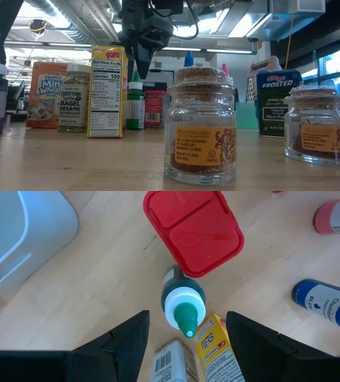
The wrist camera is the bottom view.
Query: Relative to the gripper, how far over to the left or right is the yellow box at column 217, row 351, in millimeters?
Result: right by 34 mm
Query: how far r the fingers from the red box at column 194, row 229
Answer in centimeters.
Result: 5.7 cm
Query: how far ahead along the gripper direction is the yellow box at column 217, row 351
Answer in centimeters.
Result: 3.7 cm
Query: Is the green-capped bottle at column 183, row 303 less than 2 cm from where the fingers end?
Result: yes
